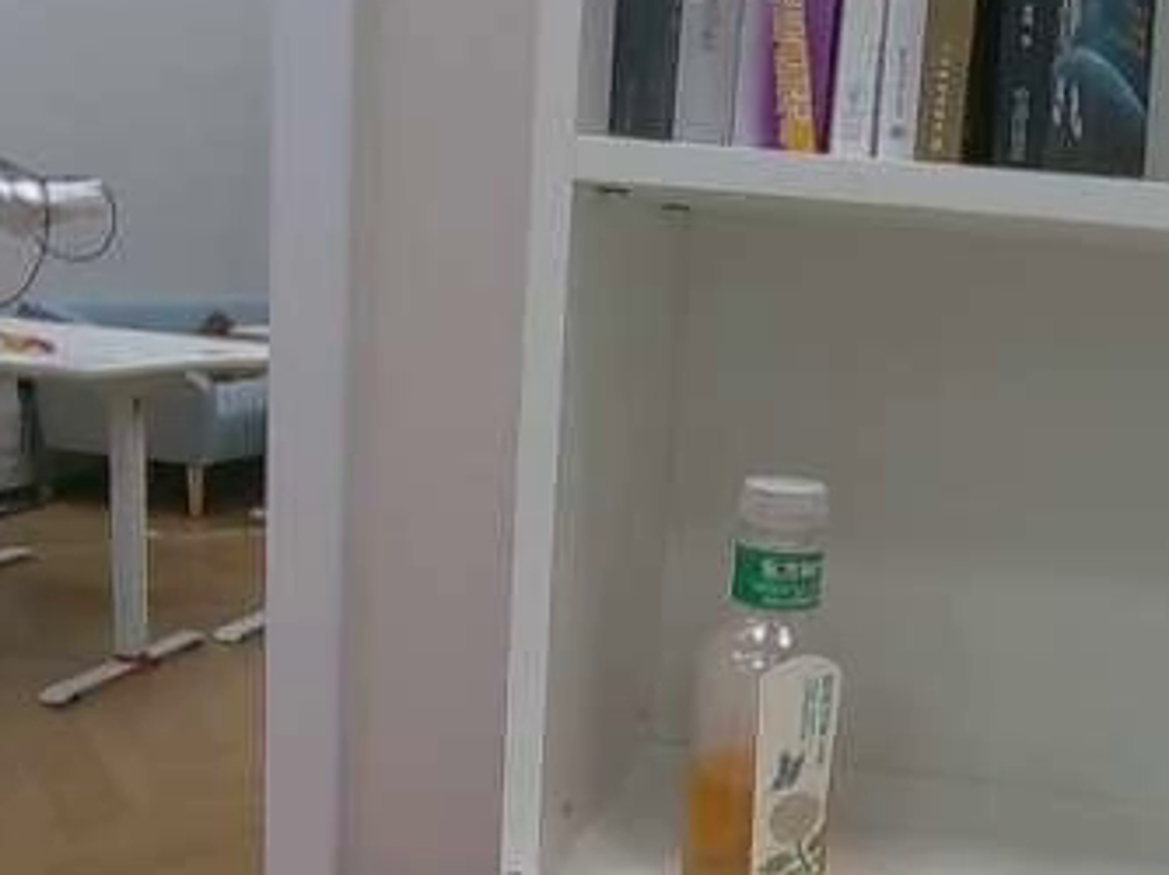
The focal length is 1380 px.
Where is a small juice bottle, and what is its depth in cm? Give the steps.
Pixel: (768, 691)
Opposite edges: (694, 691), (837, 701)
Size in the image = √((837 − 694)² + (701 − 691)²) = 143 px
Actual size ≈ 6.9 cm
Depth = focal length × actual size / size in the image = 1380 × 6.9 / 143 = 66.6 cm
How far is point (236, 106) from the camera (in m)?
5.900
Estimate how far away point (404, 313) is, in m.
0.859
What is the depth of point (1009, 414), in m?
0.810
